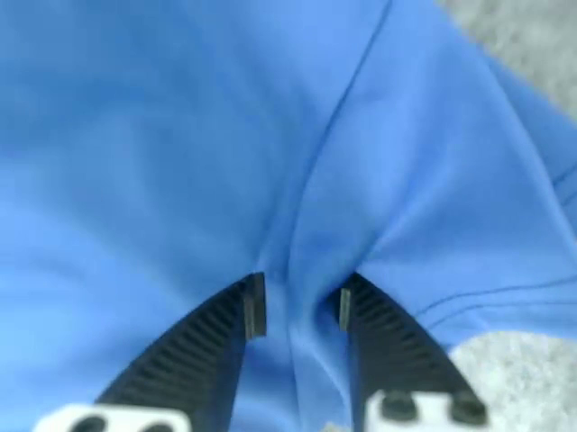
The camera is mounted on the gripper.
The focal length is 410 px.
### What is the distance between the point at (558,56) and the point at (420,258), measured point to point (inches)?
2.5 inches

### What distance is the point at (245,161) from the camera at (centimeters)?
11.1 centimeters

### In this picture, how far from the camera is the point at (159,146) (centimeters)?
10.9 centimeters

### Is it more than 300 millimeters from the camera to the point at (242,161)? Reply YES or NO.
NO

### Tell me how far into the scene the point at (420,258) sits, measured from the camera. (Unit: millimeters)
115 millimeters

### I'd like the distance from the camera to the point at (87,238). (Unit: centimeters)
11.7 centimeters

